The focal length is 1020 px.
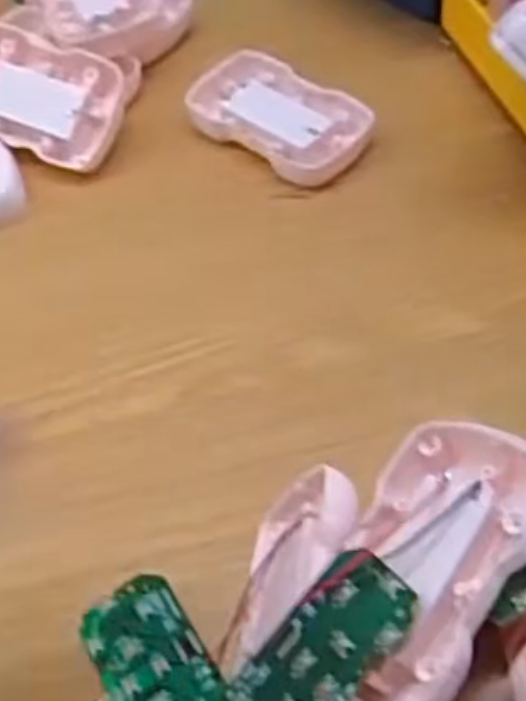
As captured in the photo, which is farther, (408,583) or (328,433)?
(328,433)

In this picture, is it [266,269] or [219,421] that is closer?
[219,421]

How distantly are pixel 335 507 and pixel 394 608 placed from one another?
0.065 m

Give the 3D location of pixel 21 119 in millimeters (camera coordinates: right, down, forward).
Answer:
(-118, -111, 527)

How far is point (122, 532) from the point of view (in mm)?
400

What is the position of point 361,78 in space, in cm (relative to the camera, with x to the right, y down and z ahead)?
(5.2, -14.0, 55.8)

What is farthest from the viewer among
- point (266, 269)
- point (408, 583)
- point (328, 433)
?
point (266, 269)

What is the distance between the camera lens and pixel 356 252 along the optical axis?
1.569 ft

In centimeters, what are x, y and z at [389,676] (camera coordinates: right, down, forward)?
(3.7, 9.5, 28.5)

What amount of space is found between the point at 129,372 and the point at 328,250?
0.358 feet

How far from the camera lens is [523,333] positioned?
1.436 ft

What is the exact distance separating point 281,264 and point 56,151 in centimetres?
12.8

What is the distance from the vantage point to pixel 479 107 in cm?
53.2

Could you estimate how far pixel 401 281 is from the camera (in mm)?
464

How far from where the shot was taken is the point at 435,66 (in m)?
0.560

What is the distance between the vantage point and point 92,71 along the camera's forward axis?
20.47 inches

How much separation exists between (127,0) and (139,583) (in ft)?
1.064

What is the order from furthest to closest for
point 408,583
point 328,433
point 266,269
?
point 266,269
point 328,433
point 408,583

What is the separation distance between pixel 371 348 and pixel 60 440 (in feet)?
0.451

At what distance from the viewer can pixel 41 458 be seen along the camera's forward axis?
1.374ft

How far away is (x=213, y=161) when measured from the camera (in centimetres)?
52.4

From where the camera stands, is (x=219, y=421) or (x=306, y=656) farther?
(x=219, y=421)

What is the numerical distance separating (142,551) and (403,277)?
17.1cm
